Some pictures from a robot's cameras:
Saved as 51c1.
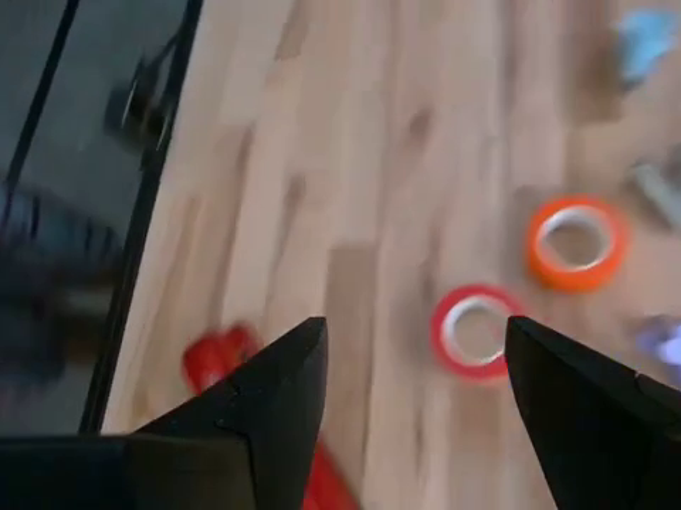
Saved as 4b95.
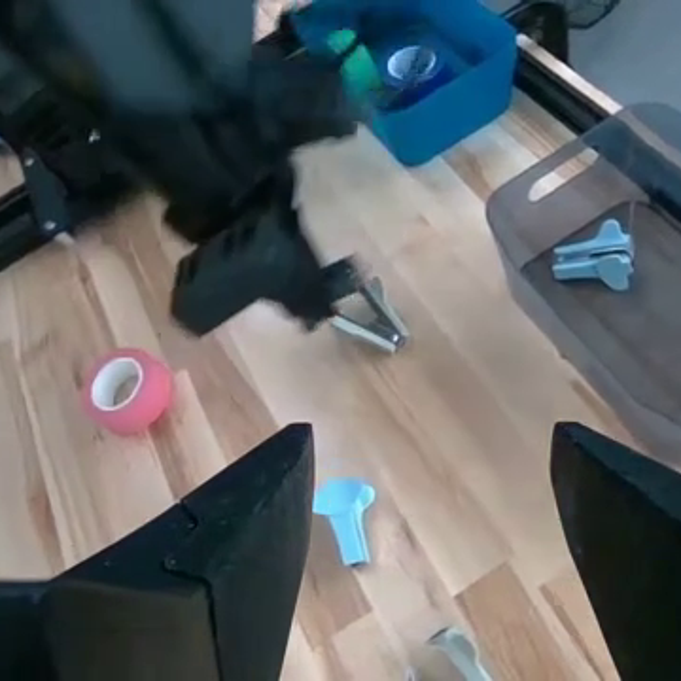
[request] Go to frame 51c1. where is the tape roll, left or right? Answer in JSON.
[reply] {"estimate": "right"}
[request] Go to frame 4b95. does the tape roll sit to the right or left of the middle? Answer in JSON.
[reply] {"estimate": "left"}
